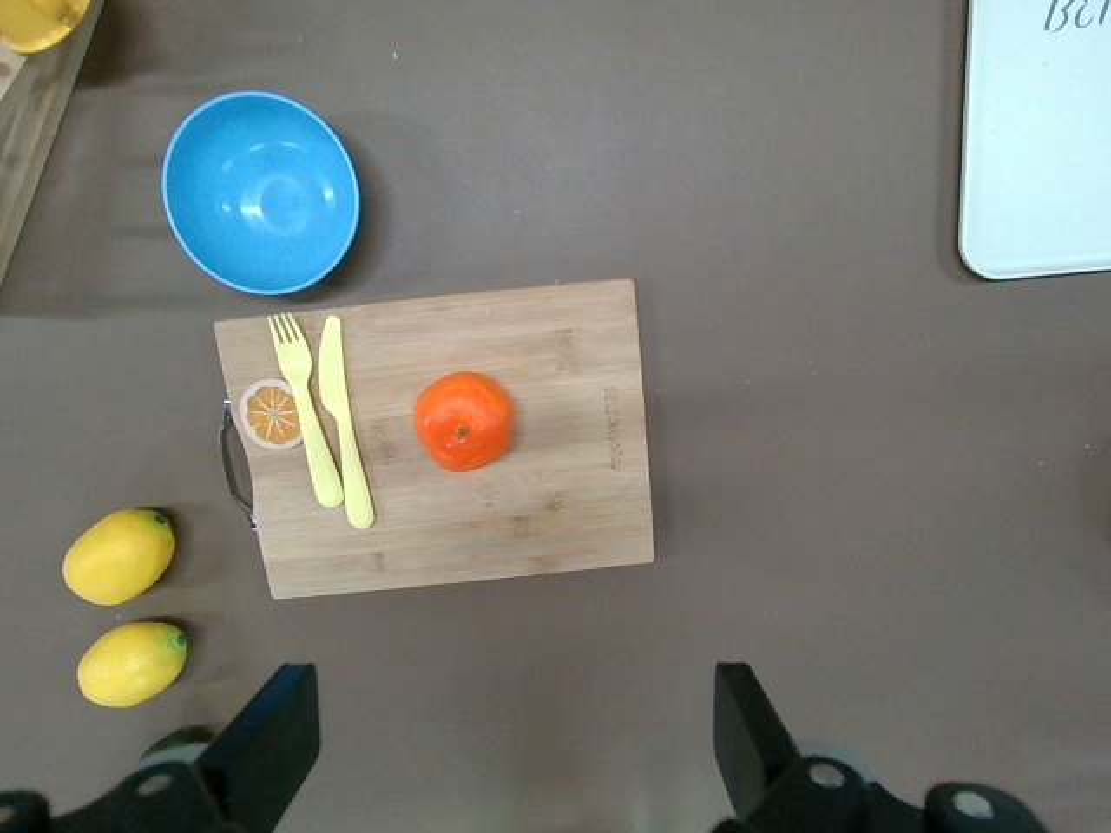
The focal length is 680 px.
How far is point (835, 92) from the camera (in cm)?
50.8
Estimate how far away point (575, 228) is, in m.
0.524
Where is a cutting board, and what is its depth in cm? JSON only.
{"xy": [565, 504], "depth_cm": 56.0}
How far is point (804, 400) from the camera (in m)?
0.558
